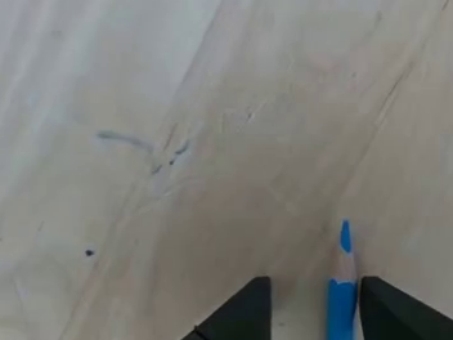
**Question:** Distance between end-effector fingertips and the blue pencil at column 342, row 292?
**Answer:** 0.007 metres

